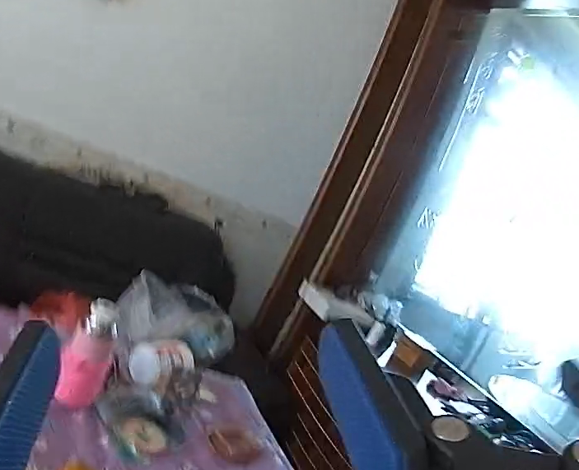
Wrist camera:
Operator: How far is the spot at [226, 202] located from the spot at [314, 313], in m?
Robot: Roughly 0.645 metres
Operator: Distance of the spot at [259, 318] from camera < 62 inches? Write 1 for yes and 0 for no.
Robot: 0
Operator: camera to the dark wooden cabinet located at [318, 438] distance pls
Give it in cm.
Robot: Roughly 153.9 centimetres
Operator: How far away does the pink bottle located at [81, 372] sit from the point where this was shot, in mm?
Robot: Roughly 732 millimetres
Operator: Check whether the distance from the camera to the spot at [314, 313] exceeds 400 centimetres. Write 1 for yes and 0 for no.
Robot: 0
